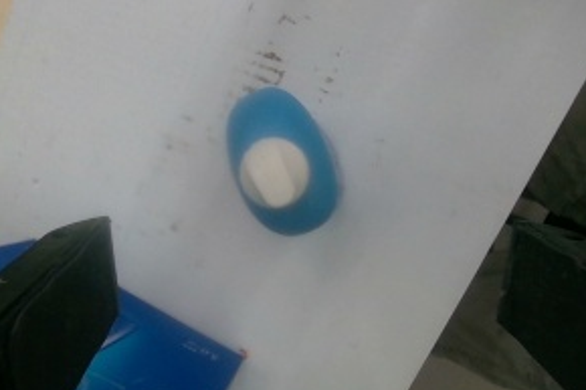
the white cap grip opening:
3 cm
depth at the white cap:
20 cm
